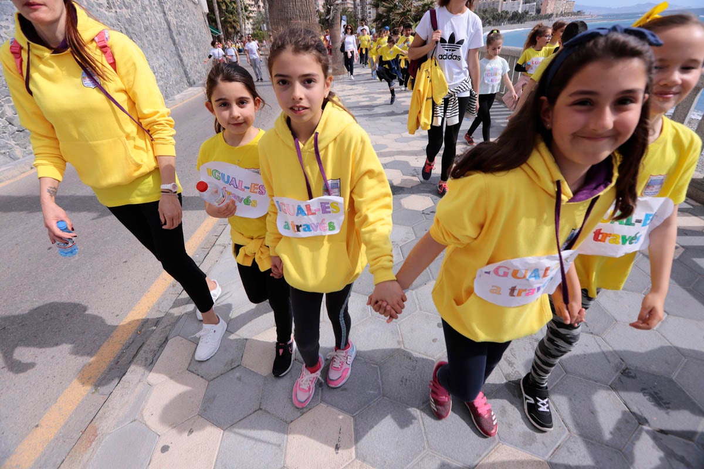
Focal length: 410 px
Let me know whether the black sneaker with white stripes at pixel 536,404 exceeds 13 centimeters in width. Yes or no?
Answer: No
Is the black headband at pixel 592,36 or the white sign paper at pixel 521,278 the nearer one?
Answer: black headband
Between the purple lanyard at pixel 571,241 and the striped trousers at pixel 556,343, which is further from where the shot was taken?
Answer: striped trousers
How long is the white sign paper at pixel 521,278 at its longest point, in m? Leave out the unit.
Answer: 0.255
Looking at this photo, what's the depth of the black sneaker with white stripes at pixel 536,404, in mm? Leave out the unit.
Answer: 1330
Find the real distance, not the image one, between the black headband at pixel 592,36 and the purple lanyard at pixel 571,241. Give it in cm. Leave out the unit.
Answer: 45.1
